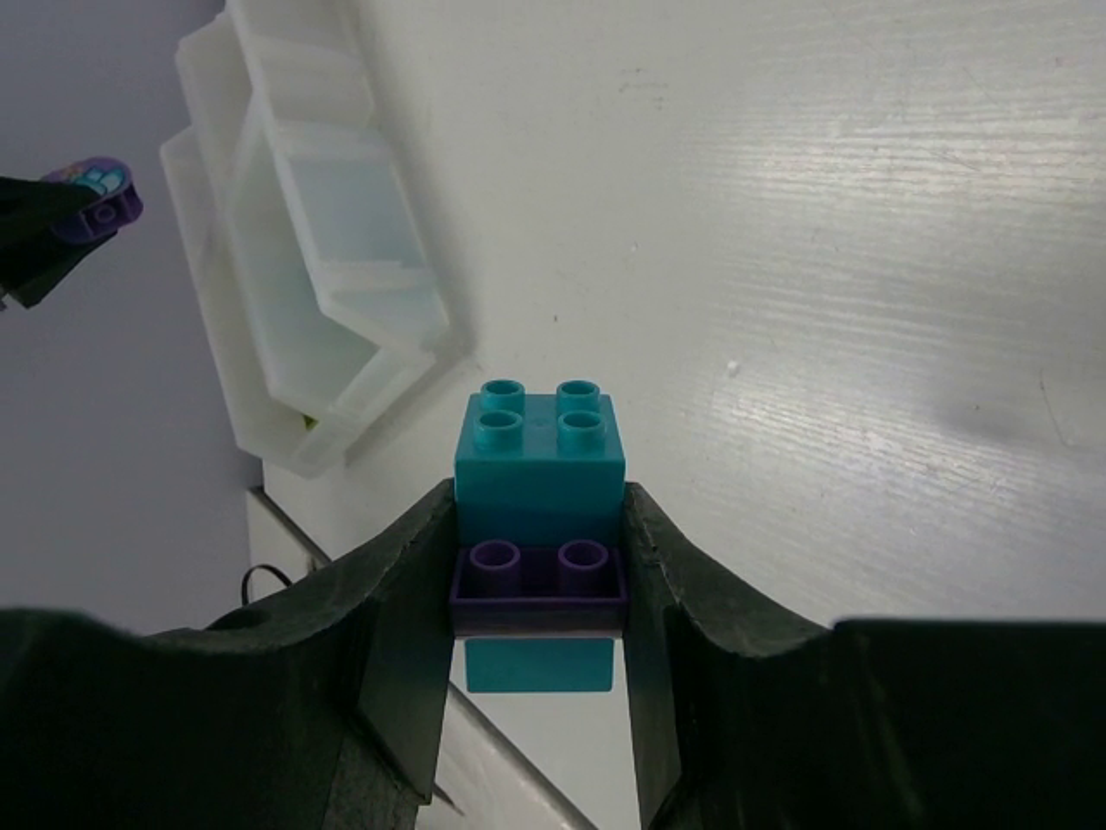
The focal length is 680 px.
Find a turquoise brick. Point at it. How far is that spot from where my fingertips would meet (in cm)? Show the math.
Where the fingertips would meet: pixel (541, 495), depth ≈ 14.9 cm
Turquoise brick: pixel (540, 466), depth ≈ 12.3 cm
Forward = object depth - fingertip depth = 12.3 - 14.9 = -2.6 cm
Right of the fingertips ≈ 0.1 cm
Down from the fingertips ≈ -0.9 cm
Straight-line distance = √(forward² + right² + down²) = √((-2.6)² + 0.1² + (-0.9)²) = 2.8 cm
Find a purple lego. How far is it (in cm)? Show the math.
Location: (512, 588)
Edge pixels: (538, 547), (538, 633)
Apparent span = 633 - 547 = 86 px
Real span ≈ 1.6 cm
Depth = focal length · real span / apparent span = 680 · 1.6 / 86 = 12.7 cm
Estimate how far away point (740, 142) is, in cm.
24.7
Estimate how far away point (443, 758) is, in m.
0.51
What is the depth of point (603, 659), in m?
0.14
